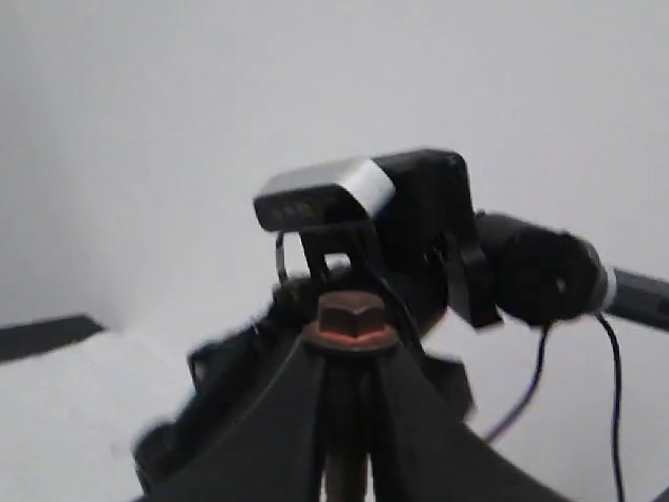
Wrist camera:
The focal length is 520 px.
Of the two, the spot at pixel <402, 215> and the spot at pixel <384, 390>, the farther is the spot at pixel <402, 215>.
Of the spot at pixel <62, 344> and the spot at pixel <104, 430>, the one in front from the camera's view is the spot at pixel <104, 430>.
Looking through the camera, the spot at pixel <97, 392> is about 68.6 cm away.
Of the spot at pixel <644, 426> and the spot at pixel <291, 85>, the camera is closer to the spot at pixel <644, 426>.
